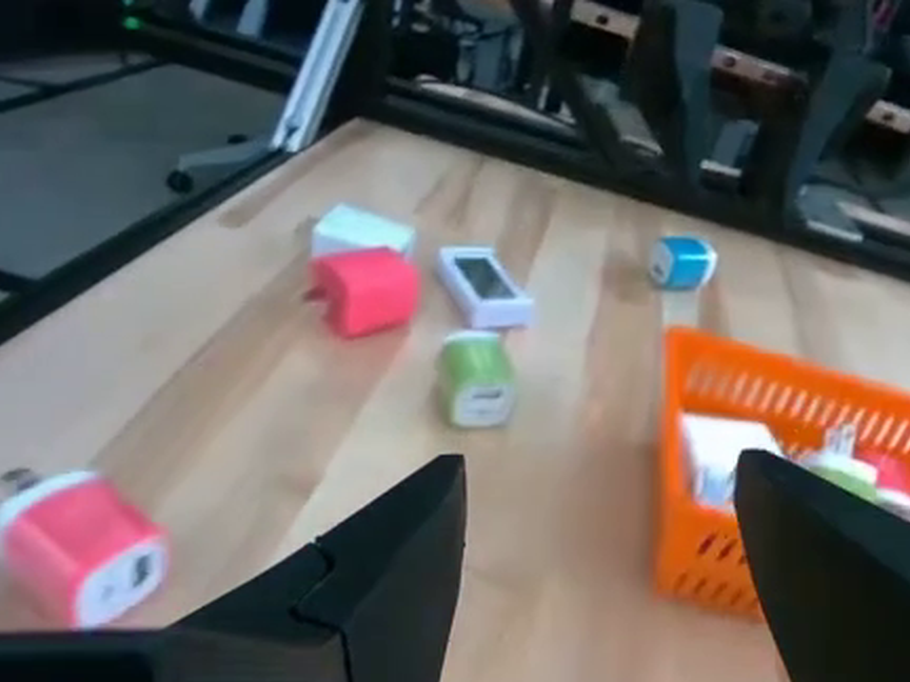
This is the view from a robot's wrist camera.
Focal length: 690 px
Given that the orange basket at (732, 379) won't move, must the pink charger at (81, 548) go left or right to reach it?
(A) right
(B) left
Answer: A
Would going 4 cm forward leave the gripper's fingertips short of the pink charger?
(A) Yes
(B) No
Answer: A
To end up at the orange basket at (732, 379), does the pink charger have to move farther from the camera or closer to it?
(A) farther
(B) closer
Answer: A
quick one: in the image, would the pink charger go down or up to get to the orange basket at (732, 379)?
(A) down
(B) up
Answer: B
